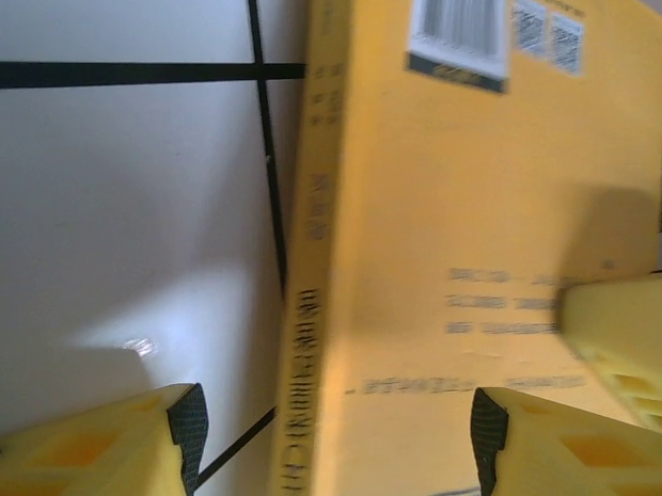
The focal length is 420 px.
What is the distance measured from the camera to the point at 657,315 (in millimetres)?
114

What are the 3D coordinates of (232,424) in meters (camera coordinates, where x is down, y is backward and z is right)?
(0.050, -0.119, -0.028)

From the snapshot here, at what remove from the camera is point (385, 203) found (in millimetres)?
108

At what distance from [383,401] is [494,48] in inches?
4.20

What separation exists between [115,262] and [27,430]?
0.032 m

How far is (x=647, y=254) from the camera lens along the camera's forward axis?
16.3cm

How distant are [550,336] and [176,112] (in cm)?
12.6

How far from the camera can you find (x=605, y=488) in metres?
0.056

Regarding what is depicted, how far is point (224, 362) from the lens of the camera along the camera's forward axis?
0.114 meters

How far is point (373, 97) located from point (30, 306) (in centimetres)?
8.5

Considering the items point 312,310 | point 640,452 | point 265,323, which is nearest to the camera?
point 640,452

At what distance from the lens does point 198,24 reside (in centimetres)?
9.1

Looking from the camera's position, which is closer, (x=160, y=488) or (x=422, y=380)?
(x=160, y=488)

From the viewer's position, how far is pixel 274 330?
12.9cm

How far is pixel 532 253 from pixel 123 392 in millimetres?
118

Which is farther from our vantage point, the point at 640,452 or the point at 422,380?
the point at 422,380

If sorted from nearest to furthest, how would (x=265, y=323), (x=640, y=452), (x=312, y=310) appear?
(x=640, y=452), (x=312, y=310), (x=265, y=323)

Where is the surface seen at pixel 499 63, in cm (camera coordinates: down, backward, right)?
(-5.6, -12.6, 5.1)

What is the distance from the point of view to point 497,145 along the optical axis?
0.127m

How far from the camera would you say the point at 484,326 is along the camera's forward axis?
120 millimetres

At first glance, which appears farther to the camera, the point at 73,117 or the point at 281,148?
the point at 281,148

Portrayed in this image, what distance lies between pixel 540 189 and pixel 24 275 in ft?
0.456

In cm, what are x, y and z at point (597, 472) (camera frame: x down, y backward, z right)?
(3.2, -5.9, 3.8)
